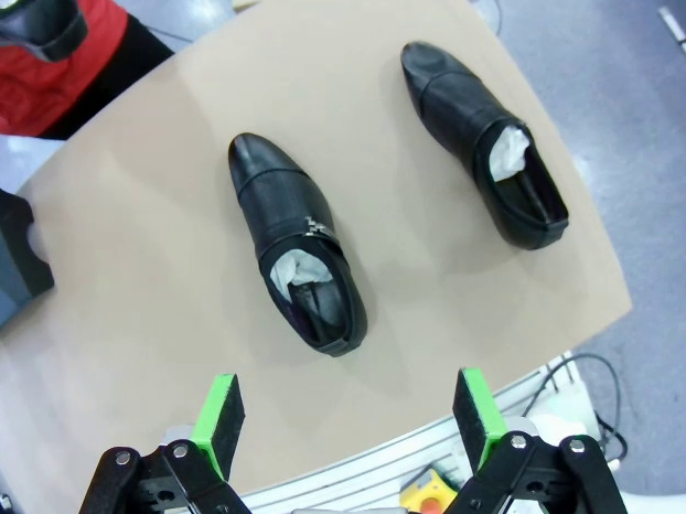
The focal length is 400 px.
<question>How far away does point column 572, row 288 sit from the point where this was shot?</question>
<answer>~42.9 cm.</answer>
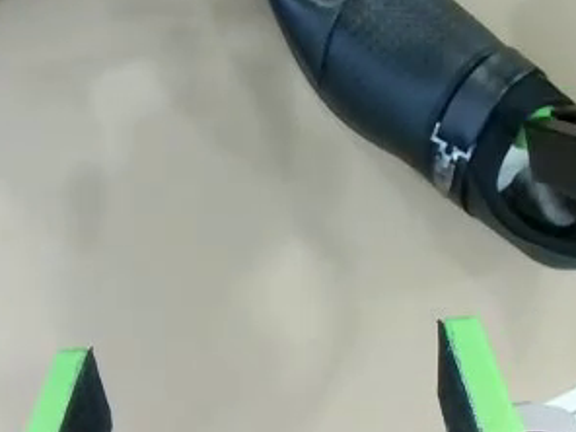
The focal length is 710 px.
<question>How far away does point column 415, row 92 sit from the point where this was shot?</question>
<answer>~36.1 cm.</answer>
